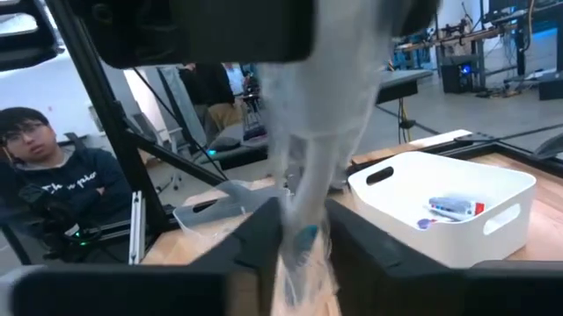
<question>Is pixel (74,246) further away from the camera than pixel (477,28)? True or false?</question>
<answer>false</answer>
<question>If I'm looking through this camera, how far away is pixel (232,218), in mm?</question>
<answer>~594 mm</answer>
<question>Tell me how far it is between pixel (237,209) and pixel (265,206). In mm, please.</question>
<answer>~519 mm</answer>
